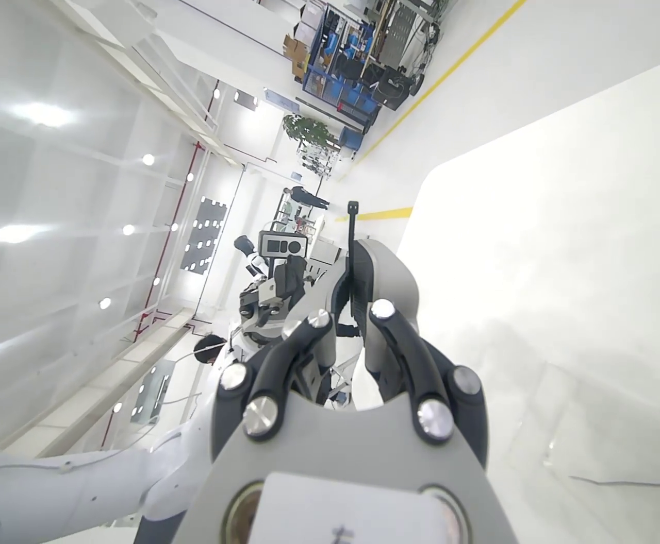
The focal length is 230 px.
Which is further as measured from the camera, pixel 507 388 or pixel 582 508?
pixel 507 388

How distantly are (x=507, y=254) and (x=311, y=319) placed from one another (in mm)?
309

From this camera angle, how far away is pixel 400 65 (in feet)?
12.07

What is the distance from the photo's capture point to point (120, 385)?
4.89 metres

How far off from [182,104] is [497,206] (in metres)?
6.00

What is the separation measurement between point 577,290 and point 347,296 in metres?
0.24

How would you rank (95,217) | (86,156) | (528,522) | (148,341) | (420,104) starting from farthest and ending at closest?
(148,341) > (95,217) > (86,156) > (420,104) > (528,522)

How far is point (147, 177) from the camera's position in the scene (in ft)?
16.21

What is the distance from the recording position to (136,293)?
18.630 ft

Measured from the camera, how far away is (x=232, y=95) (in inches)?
229.49

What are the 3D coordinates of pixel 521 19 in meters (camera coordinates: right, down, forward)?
(1.119, -1.537, 1.498)

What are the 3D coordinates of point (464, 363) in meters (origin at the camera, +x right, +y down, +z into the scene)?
(0.151, 0.144, 0.301)

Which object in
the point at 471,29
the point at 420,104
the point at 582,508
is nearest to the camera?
the point at 582,508

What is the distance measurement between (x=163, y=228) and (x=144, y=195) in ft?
3.31

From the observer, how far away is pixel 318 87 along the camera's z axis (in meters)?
4.34

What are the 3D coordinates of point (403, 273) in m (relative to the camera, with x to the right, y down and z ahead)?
(0.025, 0.009, 0.107)

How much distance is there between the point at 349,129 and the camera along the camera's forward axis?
16.205 ft

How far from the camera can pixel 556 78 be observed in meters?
1.12

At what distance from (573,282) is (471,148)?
1.65 m

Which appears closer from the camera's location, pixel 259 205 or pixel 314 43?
pixel 314 43

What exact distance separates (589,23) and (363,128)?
13.948ft

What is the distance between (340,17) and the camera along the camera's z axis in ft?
12.56

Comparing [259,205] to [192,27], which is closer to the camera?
[192,27]
